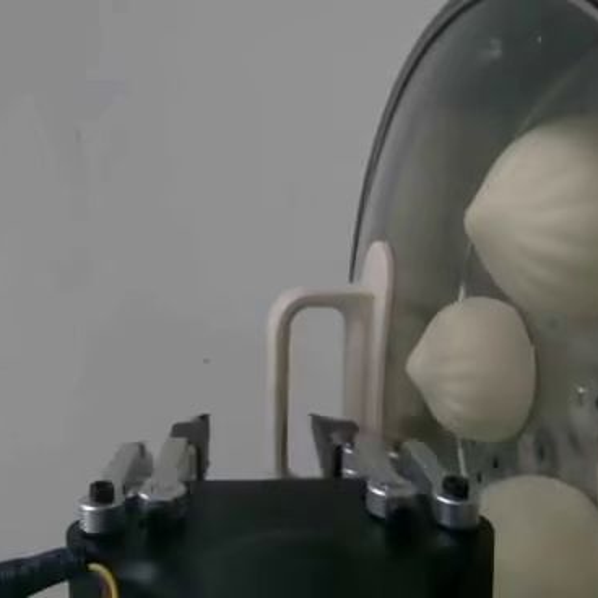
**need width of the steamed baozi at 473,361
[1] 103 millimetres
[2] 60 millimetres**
[2]

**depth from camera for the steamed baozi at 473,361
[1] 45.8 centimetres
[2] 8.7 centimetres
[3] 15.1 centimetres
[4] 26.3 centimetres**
[4]

